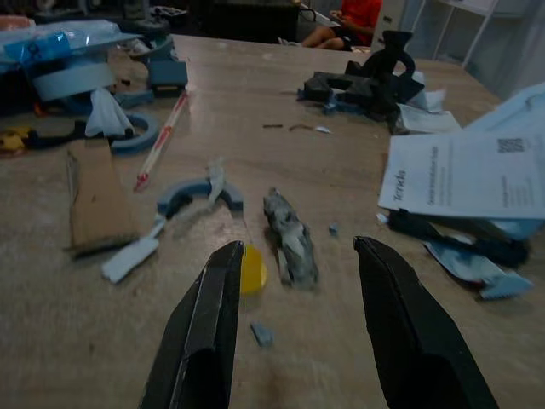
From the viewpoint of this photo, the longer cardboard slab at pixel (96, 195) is 27.9 centimeters away.
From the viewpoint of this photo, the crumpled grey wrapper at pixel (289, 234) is 24.6 centimeters away.
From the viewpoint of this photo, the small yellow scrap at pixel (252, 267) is 22.7 centimeters away.
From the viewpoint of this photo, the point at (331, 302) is 22.6 centimeters away.
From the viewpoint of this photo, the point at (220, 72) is 53.2 centimeters away.
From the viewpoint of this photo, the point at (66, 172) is 31.1 centimeters away.
